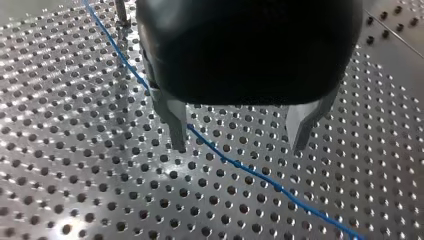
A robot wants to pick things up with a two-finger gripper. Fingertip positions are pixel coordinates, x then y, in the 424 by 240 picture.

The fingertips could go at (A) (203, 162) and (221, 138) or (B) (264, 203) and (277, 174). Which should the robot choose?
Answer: A

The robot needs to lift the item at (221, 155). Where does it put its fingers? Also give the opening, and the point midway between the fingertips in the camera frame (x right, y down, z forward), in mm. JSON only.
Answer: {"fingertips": [[216, 169], [230, 149]], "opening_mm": 27, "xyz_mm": [8, 29, 296]}

